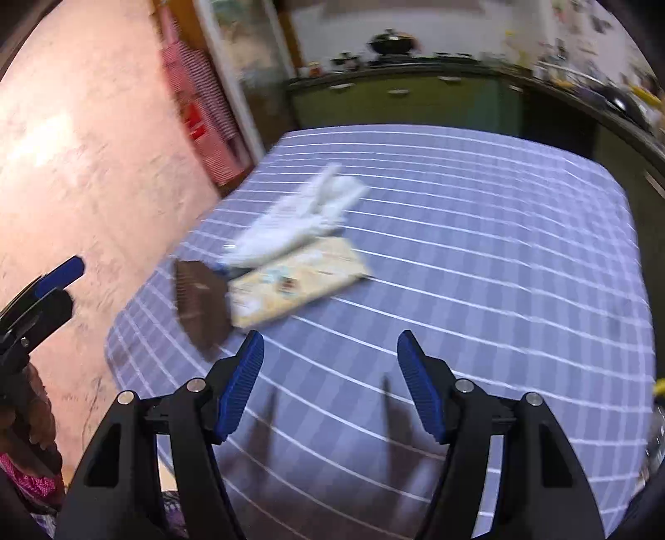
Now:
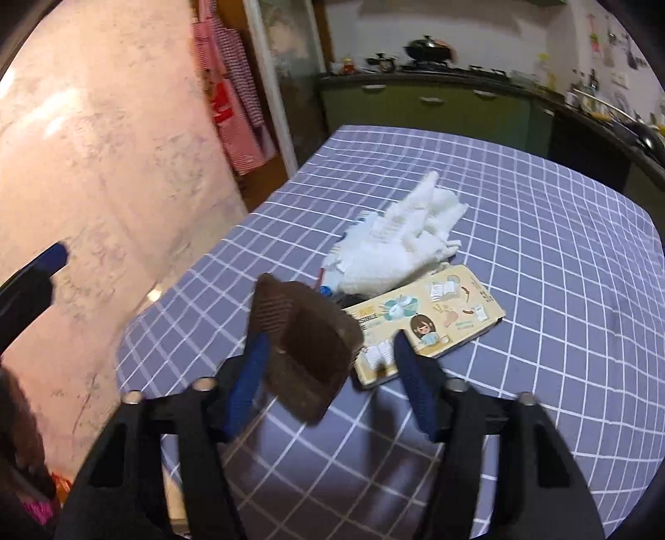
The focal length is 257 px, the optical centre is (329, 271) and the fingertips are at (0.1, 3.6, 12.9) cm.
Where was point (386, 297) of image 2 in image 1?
[267, 267]
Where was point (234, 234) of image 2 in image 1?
[188, 237]
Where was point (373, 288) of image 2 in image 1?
[256, 262]
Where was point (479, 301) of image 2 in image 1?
[341, 264]
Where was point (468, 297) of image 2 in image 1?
[331, 261]
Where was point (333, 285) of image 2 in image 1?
[226, 262]
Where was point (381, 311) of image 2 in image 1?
[261, 278]
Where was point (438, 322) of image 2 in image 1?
[304, 283]
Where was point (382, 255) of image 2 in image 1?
[268, 237]
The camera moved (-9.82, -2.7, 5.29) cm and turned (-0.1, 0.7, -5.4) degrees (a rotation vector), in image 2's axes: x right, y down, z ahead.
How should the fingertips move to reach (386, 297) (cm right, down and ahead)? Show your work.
In image 1: (267, 267)
Lens distortion: small
With the camera's turn undone = (267, 267) rotated by (0.1, -0.7, 5.4) degrees = (264, 261)
Disparity in x = 264 − 386 = -122 px
Pixels from centre = 264 − 329 = -65 px
Depth = (focal length × move right − pixels from centre × move ahead) / disparity = (257 × (-9.82) − (-65) × 5.29) / (-122) = (-2523.74 − (-343.85)) / (-122) = -2179.89 / (-122) = 17.9 cm
Right of the camera = (x − centre x) × depth / focal length = (386 − 329) × 17.9 / 257 = 4.0 cm
Down from the camera = (y − centre y) × depth / focal length = (297 − 271) × 17.9 / 257 = 1.8 cm
From the fingertips = (right, down, depth) − fingertips = (4.0, 1.8, 17.9) − (0.1, 3.6, 12.9) = (3.9, -1.8, 5.0) cm
Would closing now pinch that exact spot? no
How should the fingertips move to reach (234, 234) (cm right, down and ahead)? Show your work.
In image 1: (188, 237)
Lens distortion: too large to triangulate
Depth by eye ≈ 29.7 cm
Right of the camera ≈ -11.7 cm
Down from the camera ≈ -4.6 cm
From the fingertips = (right, down, depth) − fingertips = (-11.7, -4.6, 29.7) − (0.1, 3.6, 12.9) = (-11.8, -8.2, 16.8) cm
Would closing now pinch that exact spot? no
